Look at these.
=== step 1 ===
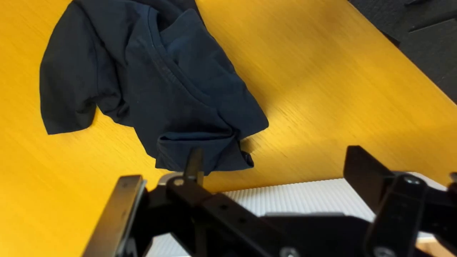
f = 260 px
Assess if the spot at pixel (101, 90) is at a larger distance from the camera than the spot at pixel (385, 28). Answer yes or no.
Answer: No
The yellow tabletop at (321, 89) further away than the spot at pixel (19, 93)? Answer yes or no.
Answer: No
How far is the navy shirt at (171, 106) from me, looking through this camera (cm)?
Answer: 33.1 centimeters
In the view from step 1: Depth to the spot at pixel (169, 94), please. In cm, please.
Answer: 32.9 centimeters
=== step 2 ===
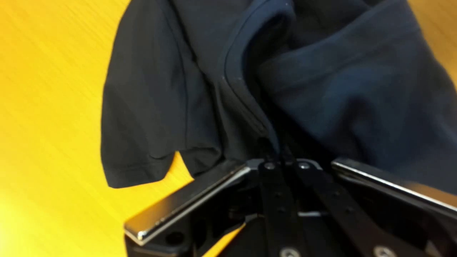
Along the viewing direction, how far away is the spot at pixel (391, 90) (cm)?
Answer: 16.1 centimeters
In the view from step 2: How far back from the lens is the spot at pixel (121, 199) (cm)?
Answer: 31.8 centimeters
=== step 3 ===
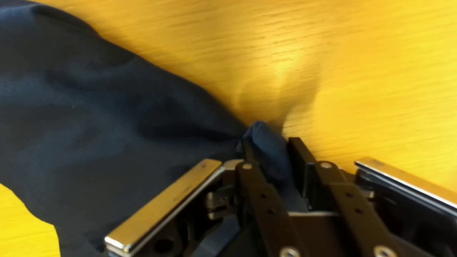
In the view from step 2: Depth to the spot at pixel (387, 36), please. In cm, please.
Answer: 15.7 centimeters
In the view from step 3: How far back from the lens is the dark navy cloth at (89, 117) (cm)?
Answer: 17.0 centimeters
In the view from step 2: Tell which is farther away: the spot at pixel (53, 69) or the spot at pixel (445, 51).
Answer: The spot at pixel (53, 69)
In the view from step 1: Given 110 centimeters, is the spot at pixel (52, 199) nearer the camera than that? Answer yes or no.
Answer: Yes
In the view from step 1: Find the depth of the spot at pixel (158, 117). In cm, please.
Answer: 34.2 centimeters
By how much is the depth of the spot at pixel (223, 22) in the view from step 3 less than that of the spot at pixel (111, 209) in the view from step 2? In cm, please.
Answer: 16.9 centimeters
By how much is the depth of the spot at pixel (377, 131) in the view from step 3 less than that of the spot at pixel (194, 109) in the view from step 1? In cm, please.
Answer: 13.0 centimeters
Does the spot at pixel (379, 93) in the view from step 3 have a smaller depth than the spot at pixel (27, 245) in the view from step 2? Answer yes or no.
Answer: Yes
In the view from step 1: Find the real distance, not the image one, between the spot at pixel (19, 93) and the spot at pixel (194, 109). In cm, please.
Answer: 31.5 centimeters
